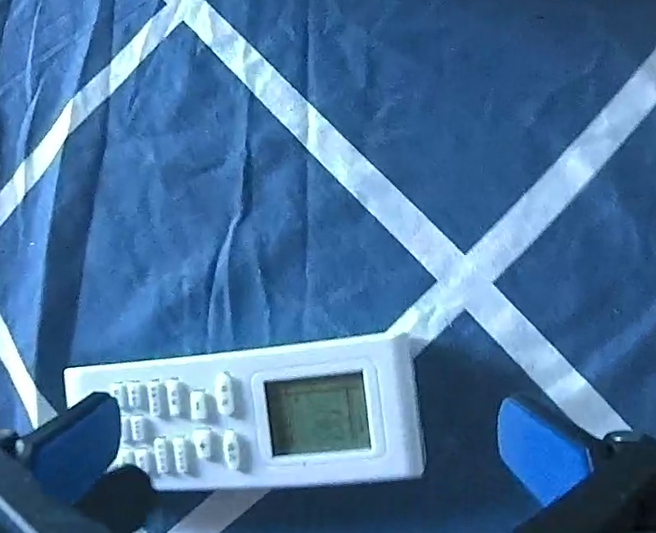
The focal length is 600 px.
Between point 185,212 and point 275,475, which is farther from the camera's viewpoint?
point 185,212

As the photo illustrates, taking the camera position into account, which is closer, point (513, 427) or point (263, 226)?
point (513, 427)

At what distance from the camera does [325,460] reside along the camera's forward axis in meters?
0.173

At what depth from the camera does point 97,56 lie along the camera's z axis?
231 millimetres

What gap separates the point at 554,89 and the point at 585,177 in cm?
3.2

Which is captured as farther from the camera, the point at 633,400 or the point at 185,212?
the point at 185,212

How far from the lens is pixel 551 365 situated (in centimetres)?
18.0

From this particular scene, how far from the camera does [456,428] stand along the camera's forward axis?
184mm

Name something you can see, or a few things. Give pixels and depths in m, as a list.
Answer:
- blue white-lined cloth (400,135): 0.199 m

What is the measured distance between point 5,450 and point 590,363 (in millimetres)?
163

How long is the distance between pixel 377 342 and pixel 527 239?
0.195ft

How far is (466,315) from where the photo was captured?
0.617 ft

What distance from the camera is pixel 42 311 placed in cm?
22.1

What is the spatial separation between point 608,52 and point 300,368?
14.9cm

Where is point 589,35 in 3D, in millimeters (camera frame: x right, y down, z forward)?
(92, -81, 189)

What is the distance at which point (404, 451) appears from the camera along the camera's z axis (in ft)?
0.551

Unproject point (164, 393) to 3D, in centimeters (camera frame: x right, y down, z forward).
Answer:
(-5.1, 4.0, 18.5)

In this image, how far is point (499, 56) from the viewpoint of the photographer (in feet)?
0.641
